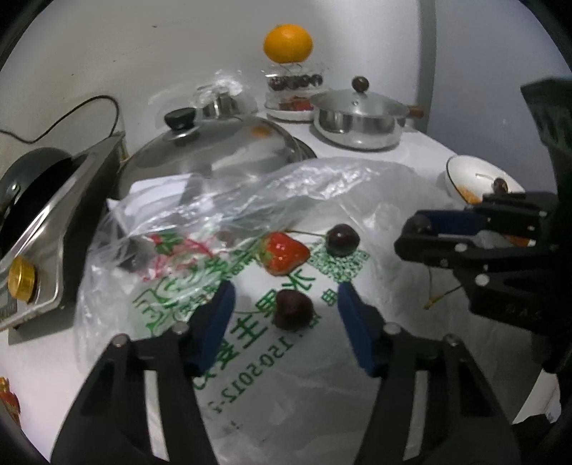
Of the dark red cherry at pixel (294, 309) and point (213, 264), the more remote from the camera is point (213, 264).
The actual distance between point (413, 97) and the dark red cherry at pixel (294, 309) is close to 0.895 m.
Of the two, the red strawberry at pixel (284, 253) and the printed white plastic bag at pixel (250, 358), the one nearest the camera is the printed white plastic bag.
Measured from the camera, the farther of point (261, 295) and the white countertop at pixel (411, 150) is the white countertop at pixel (411, 150).
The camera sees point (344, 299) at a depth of 0.103 m.
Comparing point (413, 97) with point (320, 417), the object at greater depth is point (413, 97).
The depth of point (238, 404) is 0.105 m.
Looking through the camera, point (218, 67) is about 0.387 m away.
